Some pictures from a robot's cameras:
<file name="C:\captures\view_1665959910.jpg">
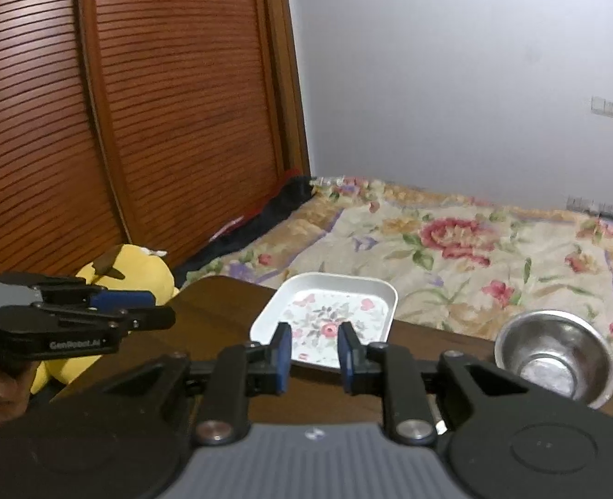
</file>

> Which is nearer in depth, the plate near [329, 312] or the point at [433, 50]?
the plate near [329, 312]
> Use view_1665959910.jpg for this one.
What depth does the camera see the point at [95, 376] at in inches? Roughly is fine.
14 inches
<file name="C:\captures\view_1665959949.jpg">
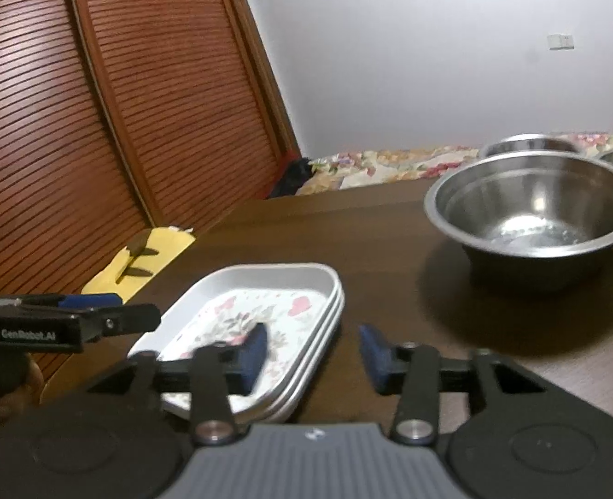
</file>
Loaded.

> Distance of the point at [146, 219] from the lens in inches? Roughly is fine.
38 inches
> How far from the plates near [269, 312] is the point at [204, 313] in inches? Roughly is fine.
3 inches
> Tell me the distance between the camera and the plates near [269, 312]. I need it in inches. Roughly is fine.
10 inches
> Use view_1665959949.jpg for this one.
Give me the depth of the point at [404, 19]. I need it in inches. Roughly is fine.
65 inches
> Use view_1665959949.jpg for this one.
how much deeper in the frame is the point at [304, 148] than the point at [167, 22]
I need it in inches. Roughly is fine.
61 inches
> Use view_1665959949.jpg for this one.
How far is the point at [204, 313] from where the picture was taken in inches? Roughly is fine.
11 inches
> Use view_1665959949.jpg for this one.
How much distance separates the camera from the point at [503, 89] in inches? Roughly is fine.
63 inches
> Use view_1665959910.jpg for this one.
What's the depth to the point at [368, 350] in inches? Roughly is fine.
4 inches
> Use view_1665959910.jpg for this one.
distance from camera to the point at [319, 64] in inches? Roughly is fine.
79 inches
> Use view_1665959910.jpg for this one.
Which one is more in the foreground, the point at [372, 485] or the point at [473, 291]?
the point at [372, 485]
